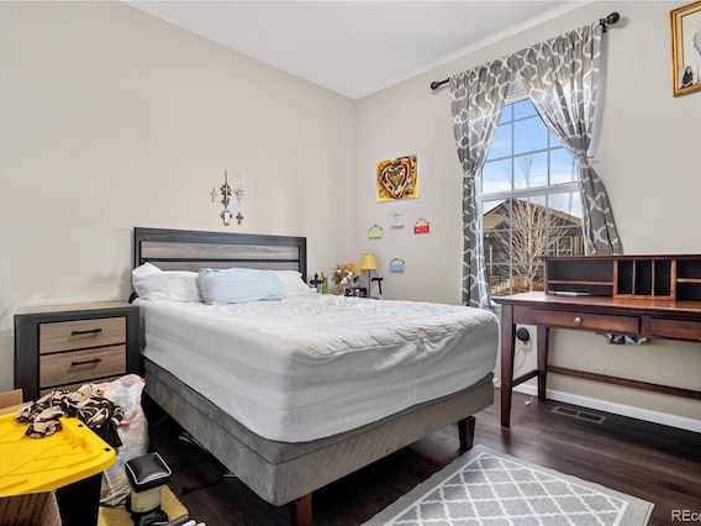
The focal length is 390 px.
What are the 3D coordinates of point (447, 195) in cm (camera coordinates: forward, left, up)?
(366, -92, 64)

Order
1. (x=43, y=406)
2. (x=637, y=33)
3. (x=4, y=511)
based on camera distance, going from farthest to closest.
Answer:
(x=637, y=33)
(x=43, y=406)
(x=4, y=511)

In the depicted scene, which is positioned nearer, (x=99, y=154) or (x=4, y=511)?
(x=4, y=511)

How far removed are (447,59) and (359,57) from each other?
83cm

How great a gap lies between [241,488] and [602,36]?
359 centimetres

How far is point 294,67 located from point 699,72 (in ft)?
10.4

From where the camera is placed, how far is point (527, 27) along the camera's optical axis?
10.1ft

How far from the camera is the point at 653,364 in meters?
2.54

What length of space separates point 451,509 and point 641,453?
4.13ft

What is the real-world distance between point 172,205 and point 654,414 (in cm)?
379

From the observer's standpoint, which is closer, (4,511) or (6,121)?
(4,511)

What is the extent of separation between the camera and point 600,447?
2159mm

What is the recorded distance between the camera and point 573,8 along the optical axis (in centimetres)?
283

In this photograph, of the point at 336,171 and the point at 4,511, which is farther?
the point at 336,171

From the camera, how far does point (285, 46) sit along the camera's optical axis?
3.47m

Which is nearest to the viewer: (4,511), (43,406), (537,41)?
(4,511)

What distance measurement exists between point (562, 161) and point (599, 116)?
0.39 metres

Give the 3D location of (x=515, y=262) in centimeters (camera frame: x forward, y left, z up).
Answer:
(329, -141, 0)

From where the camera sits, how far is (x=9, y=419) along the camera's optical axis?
1360 millimetres

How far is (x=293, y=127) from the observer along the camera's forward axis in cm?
400

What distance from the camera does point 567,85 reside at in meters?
2.83

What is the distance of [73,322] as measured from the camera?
2205mm

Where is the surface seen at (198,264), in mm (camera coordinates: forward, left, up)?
(3247, 1269, -16)
